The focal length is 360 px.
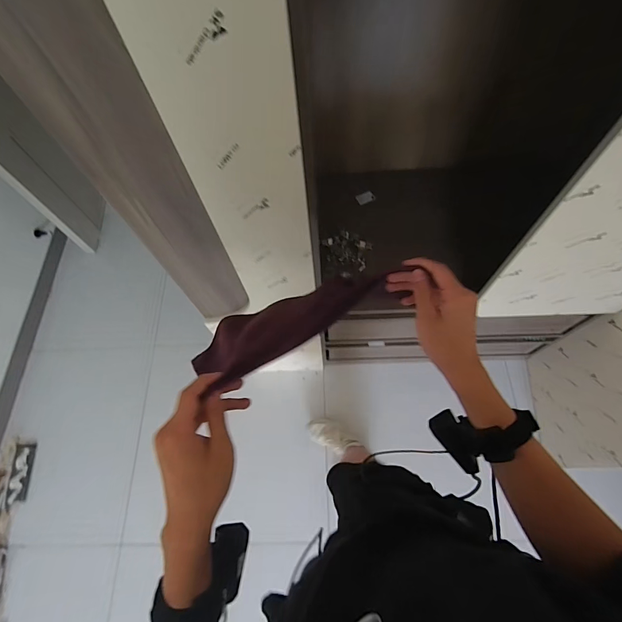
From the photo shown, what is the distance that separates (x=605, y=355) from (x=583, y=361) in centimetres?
9.5

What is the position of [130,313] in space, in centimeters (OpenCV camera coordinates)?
(-103.7, 1.2, 205.9)

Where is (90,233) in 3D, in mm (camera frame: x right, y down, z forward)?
(-1122, -395, 1822)

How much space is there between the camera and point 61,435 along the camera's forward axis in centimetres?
168.4

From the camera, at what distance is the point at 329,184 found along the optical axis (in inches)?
49.08

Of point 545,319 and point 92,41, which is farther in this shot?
point 545,319

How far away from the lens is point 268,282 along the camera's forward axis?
859 millimetres

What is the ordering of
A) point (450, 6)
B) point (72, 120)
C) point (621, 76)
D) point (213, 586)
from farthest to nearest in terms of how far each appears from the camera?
point (450, 6) > point (621, 76) > point (72, 120) > point (213, 586)

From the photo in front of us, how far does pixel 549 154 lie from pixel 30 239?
6.637 ft

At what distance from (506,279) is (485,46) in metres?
0.552

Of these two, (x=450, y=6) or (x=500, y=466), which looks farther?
(x=450, y=6)

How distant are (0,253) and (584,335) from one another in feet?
7.591

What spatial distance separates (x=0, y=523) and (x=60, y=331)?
80.9 cm

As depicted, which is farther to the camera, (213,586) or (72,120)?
(72,120)

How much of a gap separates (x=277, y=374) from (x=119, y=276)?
1.129 meters

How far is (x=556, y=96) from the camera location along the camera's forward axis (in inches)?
28.69

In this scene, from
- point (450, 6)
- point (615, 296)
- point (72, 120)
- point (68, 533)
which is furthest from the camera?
point (68, 533)

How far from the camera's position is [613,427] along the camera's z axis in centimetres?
105.9

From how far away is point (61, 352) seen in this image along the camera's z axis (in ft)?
5.713

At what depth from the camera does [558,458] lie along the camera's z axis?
4.257 ft

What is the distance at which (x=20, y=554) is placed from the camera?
4.434 feet

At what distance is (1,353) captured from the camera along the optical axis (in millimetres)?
1517

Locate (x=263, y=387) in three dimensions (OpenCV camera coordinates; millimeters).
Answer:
(-204, 327, 1529)
